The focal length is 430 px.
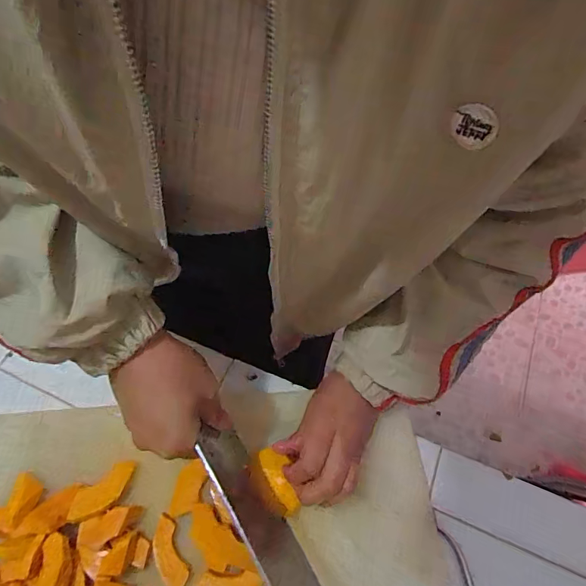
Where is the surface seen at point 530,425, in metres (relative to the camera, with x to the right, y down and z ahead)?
(0.641, 0.360, 1.174)

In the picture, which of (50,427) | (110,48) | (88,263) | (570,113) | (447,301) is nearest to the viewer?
(110,48)

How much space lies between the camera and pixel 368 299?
333 millimetres

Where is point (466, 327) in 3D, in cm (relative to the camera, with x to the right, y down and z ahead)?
(15.2, 3.0, 37.9)

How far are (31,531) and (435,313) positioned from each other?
399mm

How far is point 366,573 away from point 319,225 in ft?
1.03

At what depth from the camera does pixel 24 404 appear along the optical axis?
44.5cm

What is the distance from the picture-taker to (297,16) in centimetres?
16.6

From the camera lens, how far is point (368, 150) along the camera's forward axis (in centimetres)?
21.2

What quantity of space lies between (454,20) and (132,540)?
0.42 meters

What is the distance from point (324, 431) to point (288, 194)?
0.747 ft

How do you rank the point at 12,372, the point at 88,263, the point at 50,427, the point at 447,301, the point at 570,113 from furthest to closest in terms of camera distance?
the point at 12,372, the point at 50,427, the point at 447,301, the point at 88,263, the point at 570,113

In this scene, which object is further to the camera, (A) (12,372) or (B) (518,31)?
(A) (12,372)

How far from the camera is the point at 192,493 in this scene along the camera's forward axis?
1.290ft

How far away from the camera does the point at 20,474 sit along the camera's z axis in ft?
1.30

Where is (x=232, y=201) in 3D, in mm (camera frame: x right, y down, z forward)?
(-36, -54, 250)

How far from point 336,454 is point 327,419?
0.098 ft

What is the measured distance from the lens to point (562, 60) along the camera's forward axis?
16.1 centimetres

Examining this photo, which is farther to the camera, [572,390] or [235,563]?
[572,390]

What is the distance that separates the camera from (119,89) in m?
0.15

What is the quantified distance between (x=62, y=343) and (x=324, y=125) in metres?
0.19

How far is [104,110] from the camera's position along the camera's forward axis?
0.505 feet

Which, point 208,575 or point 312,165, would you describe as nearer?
point 312,165
